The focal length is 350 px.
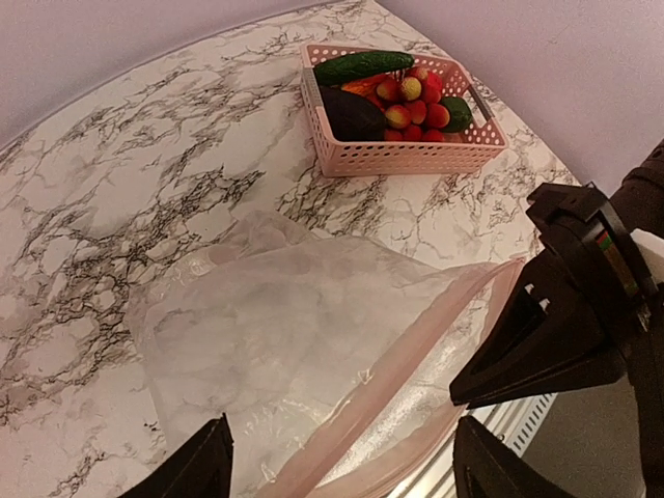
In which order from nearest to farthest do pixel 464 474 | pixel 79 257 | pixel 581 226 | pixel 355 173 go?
pixel 464 474 → pixel 581 226 → pixel 79 257 → pixel 355 173

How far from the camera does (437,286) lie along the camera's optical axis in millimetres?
445

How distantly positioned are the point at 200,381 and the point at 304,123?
380 millimetres

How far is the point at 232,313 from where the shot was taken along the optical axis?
0.371 metres

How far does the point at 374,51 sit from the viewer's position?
0.471m

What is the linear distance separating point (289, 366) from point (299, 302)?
7.4cm

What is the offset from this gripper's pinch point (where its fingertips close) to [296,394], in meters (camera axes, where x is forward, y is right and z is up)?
(0.261, -0.046, -0.095)

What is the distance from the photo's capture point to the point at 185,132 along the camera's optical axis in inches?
17.51

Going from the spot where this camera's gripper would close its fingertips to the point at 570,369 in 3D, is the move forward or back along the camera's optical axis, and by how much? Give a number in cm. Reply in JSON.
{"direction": "forward", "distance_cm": 2.3}

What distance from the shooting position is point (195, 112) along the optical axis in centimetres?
46.2

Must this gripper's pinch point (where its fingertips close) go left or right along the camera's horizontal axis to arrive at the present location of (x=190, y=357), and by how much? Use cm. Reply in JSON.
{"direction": "left", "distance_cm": 15.9}

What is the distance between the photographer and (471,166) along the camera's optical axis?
0.516 metres

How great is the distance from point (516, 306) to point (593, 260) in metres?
0.061

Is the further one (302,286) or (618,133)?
(618,133)

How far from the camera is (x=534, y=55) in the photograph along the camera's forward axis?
582mm

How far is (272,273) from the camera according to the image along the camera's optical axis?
40.0 centimetres

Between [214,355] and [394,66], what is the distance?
458mm

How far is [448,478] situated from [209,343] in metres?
0.323

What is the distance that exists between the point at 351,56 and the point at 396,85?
0.082 meters

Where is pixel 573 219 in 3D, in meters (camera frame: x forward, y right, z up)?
(0.107, 0.085, 0.013)

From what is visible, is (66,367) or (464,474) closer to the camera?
(464,474)

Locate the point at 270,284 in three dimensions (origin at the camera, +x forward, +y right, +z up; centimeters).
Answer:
(39.4, -7.8, -3.3)

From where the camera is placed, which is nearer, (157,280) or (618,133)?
(157,280)

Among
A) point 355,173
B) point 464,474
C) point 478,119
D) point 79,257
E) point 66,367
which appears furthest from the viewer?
point 478,119

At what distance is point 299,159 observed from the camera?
0.470 metres

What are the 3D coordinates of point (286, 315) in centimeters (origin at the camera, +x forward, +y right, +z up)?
(38.5, -5.8, -6.7)

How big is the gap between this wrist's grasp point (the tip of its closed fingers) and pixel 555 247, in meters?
0.096
